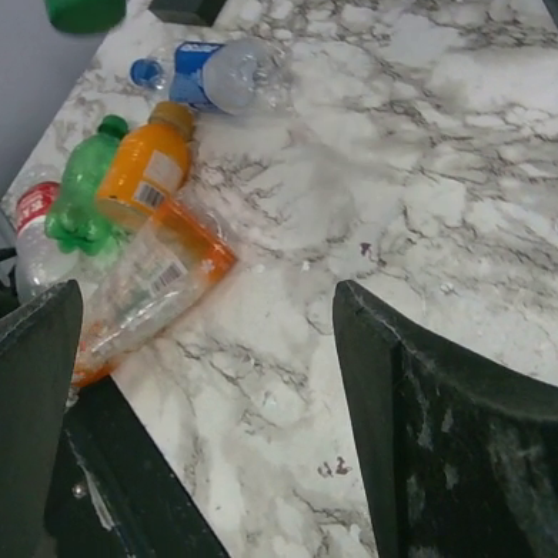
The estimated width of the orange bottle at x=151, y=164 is 0.065 m.
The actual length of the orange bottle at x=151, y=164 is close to 0.123 m.
